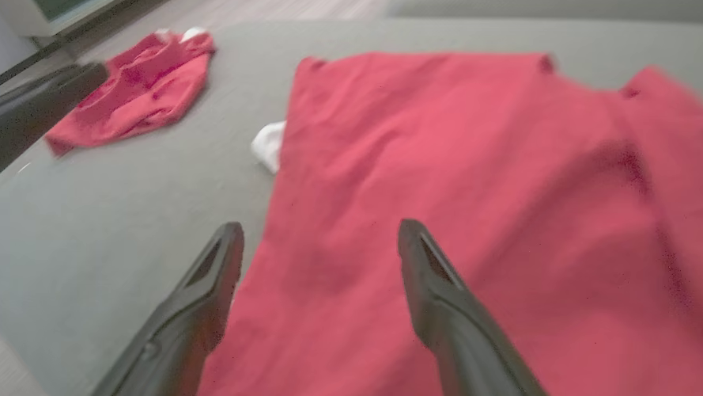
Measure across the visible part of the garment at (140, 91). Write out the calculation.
Actual size ≈ 22.8 cm
Edges: (51, 149), (214, 45)
Apparent size = √((214 - 51)² + (149 - 45)²) = 193 px
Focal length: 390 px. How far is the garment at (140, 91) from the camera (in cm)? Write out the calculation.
Distance from the camera = focal length · actual size / apparent size = 390 · 22.8 / 193 = 46.1 cm
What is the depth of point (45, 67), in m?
1.972
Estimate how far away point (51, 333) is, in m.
0.285
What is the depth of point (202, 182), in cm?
31.9
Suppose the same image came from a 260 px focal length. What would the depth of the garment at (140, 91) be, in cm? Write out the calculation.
Distance from the camera = focal length · actual size / apparent size = 260 · 22.8 / 193 = 30.7 cm
